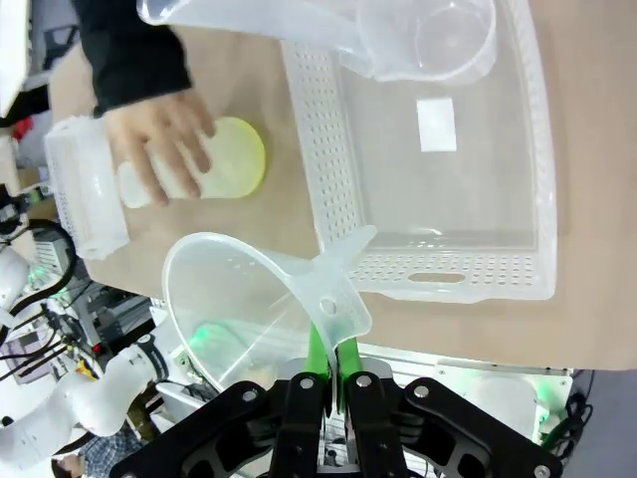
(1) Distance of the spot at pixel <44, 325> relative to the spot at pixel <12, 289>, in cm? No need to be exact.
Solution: about 158 cm
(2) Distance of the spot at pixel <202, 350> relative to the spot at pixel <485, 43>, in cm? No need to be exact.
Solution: about 33 cm
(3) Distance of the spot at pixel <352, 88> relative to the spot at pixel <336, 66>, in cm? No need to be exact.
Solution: about 3 cm
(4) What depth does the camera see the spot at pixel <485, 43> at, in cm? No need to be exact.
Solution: about 27 cm
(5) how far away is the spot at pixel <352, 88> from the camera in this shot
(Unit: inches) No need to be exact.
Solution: about 14 in
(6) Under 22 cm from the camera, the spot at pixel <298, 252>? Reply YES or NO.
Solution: NO
